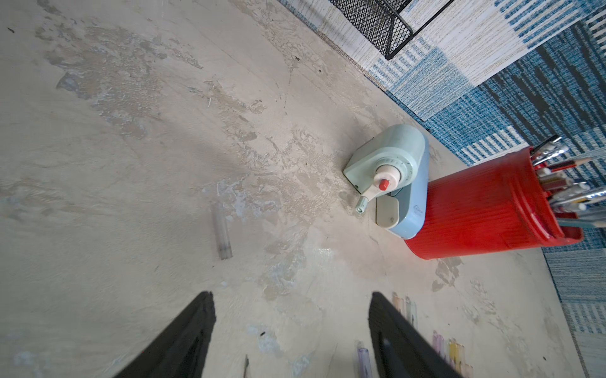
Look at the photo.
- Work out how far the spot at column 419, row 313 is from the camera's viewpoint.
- 277 mm
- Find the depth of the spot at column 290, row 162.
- 258 mm
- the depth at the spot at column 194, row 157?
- 202 mm
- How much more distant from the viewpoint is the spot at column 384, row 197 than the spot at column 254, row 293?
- 115 mm
